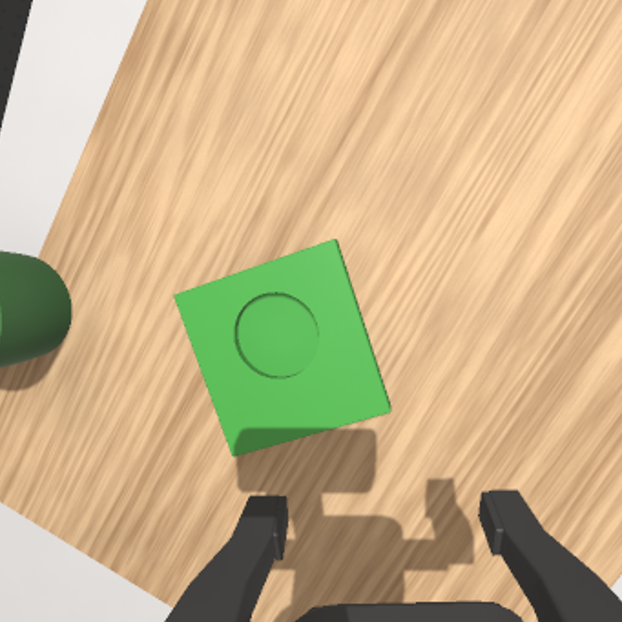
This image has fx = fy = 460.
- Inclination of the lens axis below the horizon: 78 deg
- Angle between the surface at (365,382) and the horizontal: 0 deg
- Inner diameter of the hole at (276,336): 4 centimetres
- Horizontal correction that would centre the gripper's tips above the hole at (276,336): 7 centimetres
